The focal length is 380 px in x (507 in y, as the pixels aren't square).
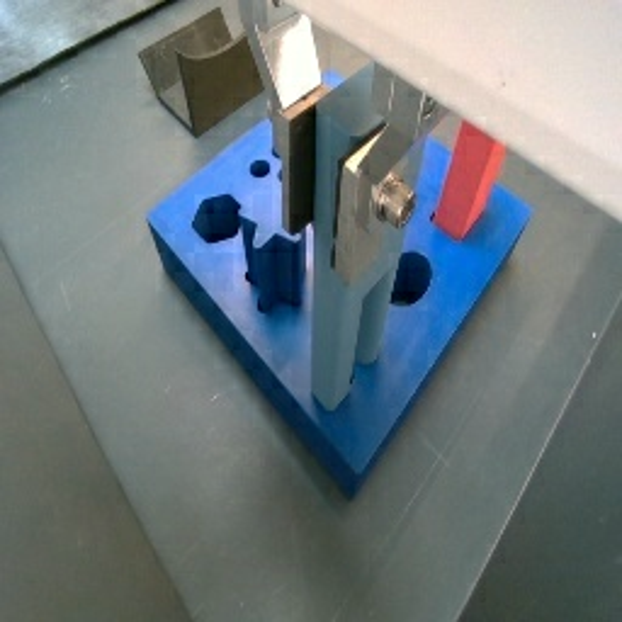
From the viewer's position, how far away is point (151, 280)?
1.136 feet

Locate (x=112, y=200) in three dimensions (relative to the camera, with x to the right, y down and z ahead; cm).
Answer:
(-19.7, -8.8, 39.1)

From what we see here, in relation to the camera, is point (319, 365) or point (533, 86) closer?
point (533, 86)

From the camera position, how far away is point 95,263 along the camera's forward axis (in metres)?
0.355

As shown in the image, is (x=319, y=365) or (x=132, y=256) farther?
(x=132, y=256)

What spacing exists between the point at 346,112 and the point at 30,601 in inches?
8.92

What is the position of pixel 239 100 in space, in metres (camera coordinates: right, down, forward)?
(-0.077, -0.191, 0.453)

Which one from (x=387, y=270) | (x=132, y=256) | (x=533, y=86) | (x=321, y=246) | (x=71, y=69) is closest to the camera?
(x=533, y=86)

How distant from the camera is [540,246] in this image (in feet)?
1.183

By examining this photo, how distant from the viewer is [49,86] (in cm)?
48.0

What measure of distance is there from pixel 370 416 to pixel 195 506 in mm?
130

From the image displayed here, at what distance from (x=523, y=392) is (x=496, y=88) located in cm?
27.7

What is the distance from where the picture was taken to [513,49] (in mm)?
65

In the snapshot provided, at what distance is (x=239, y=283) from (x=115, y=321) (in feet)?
0.414

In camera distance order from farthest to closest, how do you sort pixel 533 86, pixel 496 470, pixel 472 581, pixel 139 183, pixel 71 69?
pixel 71 69 > pixel 139 183 > pixel 496 470 > pixel 472 581 > pixel 533 86

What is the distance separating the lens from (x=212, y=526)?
25.7cm

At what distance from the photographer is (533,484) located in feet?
0.858

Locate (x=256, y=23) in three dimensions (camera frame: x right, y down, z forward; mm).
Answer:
(-14, -65, 112)

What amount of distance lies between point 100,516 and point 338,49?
489mm

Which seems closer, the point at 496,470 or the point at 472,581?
the point at 472,581

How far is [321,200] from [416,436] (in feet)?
0.602

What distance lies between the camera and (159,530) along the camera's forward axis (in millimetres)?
256

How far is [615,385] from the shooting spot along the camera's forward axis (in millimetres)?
259
